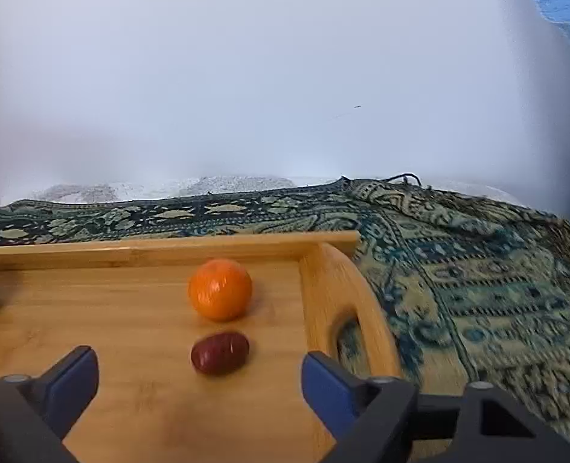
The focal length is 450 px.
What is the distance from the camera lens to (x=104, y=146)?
19.31 inches

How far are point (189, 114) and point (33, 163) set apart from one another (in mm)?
212

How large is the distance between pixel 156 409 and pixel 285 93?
14.31 inches

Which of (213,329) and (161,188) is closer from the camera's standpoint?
(213,329)

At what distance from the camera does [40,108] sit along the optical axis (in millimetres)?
461

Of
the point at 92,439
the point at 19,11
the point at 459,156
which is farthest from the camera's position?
the point at 459,156

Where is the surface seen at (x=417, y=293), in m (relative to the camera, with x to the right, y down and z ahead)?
(0.090, 0.041, 0.293)

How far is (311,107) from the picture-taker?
48.0cm

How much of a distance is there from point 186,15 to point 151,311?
0.318 m

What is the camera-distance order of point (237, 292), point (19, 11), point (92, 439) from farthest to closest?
point (19, 11) > point (237, 292) > point (92, 439)

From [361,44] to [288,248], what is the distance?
26.4 centimetres

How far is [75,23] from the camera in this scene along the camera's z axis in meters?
0.416

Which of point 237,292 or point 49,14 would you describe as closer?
point 237,292

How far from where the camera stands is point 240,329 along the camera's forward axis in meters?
0.252

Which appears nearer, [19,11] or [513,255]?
[513,255]

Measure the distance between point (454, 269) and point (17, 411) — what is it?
11.96 inches

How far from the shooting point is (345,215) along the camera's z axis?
386 mm

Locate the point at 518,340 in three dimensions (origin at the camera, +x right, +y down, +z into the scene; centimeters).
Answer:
(15.0, 6.5, 25.2)

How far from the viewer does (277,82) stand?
465 mm

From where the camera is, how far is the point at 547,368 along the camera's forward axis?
229 mm

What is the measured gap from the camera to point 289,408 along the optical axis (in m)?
0.203

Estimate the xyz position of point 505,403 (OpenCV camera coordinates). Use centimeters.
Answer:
(4.8, 3.5, 8.2)
